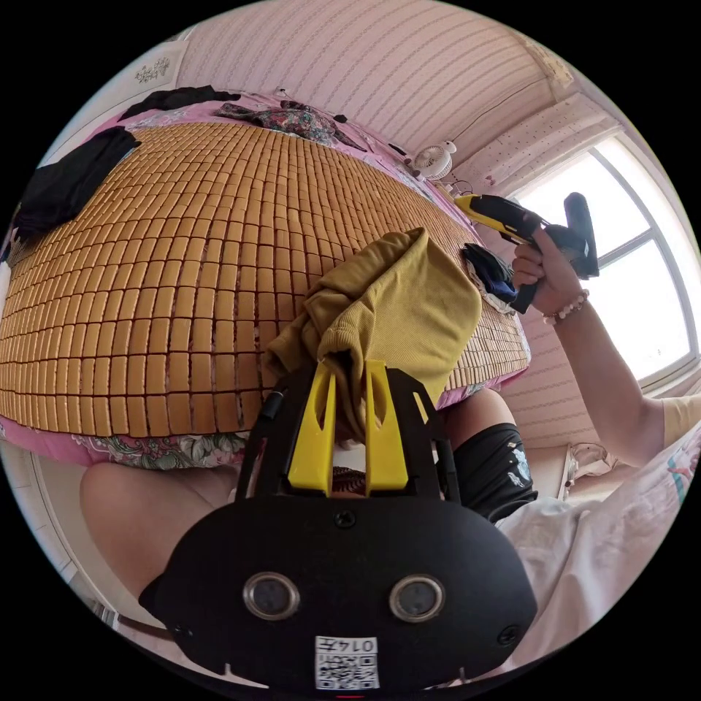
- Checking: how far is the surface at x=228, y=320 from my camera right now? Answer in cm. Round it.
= 20
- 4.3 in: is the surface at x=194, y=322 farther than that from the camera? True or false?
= true
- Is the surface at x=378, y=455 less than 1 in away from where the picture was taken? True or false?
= false
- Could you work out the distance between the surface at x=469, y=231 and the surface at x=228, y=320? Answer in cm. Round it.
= 136
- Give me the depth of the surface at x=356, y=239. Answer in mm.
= 368
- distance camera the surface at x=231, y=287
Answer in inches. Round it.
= 8
